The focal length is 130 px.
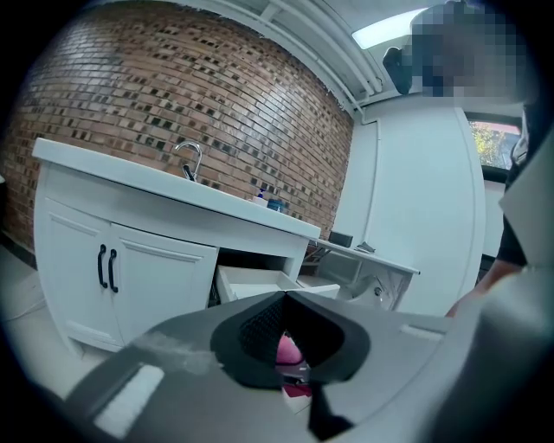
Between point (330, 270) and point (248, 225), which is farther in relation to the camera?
point (330, 270)

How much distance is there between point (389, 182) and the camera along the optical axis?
3.281 feet

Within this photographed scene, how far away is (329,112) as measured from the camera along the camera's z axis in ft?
3.70

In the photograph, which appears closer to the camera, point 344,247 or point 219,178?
point 344,247

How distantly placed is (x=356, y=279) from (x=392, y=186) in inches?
36.52

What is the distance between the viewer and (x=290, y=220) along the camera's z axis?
1.389 ft

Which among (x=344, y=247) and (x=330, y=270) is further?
(x=330, y=270)

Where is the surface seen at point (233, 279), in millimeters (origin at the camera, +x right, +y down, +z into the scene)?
(-158, 193, 411)

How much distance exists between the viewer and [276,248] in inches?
17.85

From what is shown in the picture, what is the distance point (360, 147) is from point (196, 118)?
1.68m

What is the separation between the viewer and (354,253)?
58.7 cm

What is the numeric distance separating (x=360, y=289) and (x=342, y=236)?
1.217ft

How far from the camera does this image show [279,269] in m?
0.56

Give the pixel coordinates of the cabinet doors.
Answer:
(130, 278)

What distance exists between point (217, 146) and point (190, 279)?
0.74 meters

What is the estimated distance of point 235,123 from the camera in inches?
27.61

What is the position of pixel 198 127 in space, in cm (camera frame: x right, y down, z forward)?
(-47.6, -56.4, 59.3)

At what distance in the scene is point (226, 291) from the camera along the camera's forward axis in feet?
0.89
